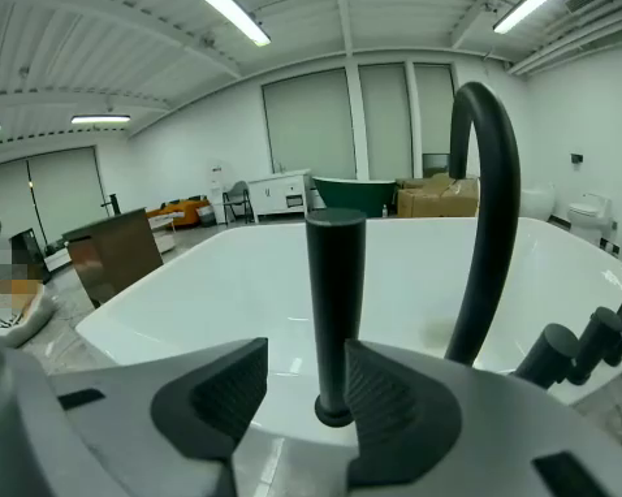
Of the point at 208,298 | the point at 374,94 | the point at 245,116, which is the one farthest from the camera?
the point at 245,116

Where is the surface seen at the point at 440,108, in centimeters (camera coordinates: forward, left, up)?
(264.9, -228.9, 240.9)

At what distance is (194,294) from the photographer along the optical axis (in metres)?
0.600

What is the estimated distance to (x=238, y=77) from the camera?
8.764 ft

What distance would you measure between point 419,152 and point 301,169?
2.148 metres

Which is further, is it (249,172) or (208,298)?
(249,172)

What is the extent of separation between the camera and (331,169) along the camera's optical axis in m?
3.483

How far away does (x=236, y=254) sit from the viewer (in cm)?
80.9

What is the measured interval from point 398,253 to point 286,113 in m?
3.622

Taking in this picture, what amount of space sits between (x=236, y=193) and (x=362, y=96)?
2960 mm

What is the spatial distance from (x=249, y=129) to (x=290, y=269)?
11.808 feet

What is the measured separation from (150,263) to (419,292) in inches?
69.89

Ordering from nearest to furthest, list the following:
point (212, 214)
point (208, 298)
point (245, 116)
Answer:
point (208, 298) < point (245, 116) < point (212, 214)

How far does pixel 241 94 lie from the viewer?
304.8 cm

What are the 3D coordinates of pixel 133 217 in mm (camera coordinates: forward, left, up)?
(1119, 1293, 216)

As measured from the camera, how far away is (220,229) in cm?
342.2

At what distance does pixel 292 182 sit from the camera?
308.6cm

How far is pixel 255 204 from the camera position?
3388mm

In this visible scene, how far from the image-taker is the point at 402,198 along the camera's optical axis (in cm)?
220.1

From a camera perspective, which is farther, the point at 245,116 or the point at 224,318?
the point at 245,116

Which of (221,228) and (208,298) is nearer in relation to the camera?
(208,298)

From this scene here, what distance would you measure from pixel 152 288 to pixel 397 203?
2.665 meters

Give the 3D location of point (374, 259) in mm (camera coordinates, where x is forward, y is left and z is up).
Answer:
(739, -242, -43)
